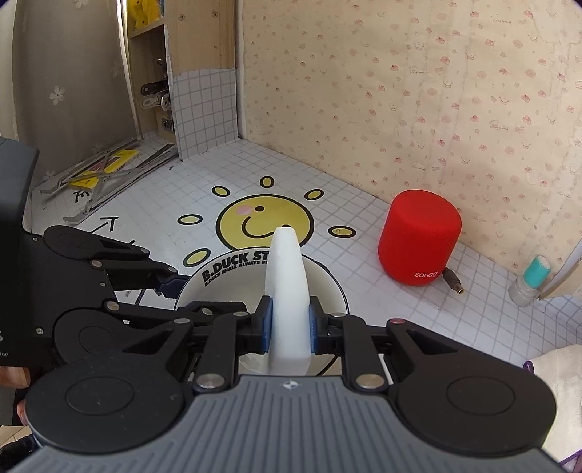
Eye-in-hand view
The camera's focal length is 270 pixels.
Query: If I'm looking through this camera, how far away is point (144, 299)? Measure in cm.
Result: I'd estimate 24.2 cm.
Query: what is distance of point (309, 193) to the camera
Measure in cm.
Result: The depth is 39.1 cm.
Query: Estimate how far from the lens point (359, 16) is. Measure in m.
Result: That's 0.245 m.
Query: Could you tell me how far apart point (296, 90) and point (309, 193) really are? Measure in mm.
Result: My estimate is 167 mm.
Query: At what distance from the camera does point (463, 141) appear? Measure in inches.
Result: Estimated at 10.1 in.
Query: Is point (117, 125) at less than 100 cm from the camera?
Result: Yes
